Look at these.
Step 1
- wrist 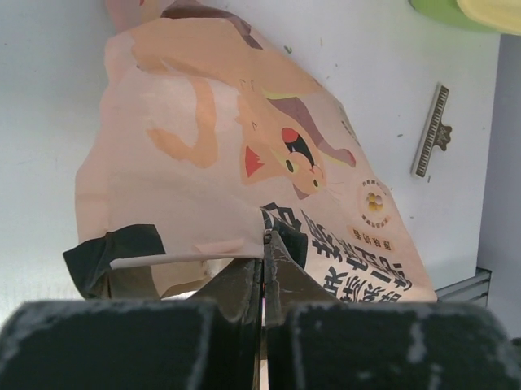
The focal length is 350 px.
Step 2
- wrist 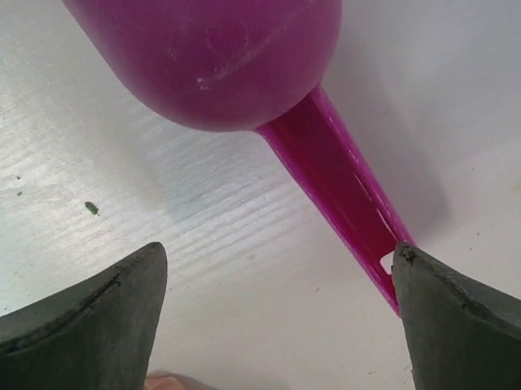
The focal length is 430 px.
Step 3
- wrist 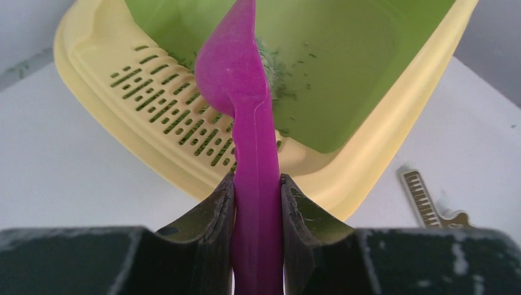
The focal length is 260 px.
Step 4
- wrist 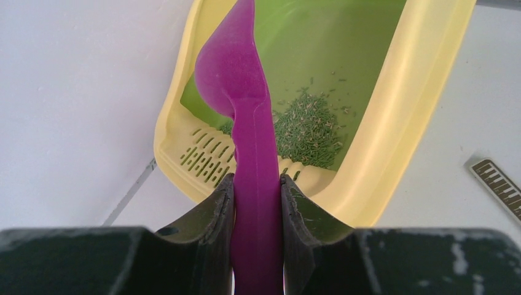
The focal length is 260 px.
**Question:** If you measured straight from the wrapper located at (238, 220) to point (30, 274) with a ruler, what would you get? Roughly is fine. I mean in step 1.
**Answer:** About 186 millimetres

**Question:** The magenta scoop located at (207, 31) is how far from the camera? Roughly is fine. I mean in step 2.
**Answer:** About 83 millimetres

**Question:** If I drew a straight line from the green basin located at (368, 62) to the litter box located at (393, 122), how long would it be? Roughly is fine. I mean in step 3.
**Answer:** About 174 millimetres

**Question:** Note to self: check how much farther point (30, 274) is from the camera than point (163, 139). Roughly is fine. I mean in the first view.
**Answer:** About 95 millimetres

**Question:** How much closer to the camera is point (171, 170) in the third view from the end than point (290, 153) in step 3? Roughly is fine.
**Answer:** 35 millimetres

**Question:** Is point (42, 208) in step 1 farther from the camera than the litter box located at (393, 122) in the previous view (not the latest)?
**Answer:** Yes

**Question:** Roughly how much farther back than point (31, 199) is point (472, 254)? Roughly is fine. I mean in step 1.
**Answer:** About 419 millimetres

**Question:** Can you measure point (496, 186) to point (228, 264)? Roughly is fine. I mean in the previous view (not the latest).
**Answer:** About 339 millimetres

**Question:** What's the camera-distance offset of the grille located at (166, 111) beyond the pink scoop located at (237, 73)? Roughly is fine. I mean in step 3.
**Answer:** About 29 millimetres

